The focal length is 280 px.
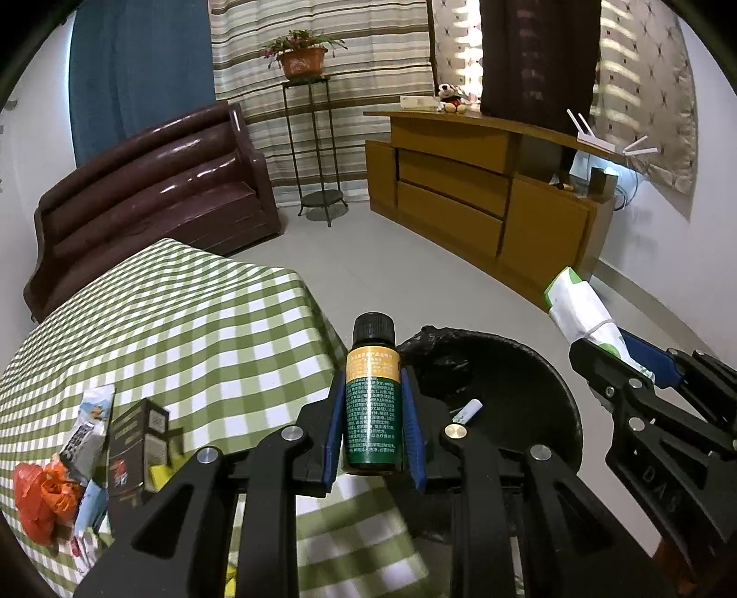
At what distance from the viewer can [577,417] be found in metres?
0.198

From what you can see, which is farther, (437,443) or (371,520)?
(371,520)

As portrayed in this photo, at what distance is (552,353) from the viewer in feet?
2.779

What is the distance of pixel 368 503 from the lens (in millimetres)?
118

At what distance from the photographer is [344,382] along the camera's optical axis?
0.110 metres

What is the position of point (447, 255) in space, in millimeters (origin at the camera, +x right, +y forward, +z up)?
(373, 1350, 268)

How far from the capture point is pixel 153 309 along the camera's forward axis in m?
0.265

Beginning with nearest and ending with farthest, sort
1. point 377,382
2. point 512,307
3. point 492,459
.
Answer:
point 492,459, point 377,382, point 512,307

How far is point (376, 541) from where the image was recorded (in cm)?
10.2

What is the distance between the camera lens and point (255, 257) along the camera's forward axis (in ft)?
4.870

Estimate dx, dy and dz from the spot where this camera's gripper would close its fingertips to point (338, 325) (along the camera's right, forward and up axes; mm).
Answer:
(-127, 923, -27)

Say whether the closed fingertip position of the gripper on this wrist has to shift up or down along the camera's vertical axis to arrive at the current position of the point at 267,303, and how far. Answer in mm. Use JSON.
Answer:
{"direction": "up", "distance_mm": 40}

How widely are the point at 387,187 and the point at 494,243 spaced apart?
2.456 ft

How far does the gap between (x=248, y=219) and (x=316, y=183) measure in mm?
592

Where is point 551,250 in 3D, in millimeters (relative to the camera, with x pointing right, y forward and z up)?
(635, 845, 207)

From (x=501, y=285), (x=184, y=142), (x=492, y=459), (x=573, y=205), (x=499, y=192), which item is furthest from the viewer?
(x=184, y=142)

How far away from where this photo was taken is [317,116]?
1.501 m

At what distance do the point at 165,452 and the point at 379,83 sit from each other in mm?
2058

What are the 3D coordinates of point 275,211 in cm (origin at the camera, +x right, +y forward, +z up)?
(-58.2, 155.2, 58.7)

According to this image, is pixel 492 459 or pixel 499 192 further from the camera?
pixel 499 192

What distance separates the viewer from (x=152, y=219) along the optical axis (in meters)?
1.324

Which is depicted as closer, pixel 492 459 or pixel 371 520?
pixel 492 459

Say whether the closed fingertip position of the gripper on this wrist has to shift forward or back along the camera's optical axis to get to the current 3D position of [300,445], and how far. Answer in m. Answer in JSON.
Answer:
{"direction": "back", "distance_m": 0.058}

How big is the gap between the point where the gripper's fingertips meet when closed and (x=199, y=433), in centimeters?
12.2

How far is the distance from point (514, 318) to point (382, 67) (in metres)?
1.734

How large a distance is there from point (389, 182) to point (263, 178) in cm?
71.6

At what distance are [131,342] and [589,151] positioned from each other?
3.544 feet
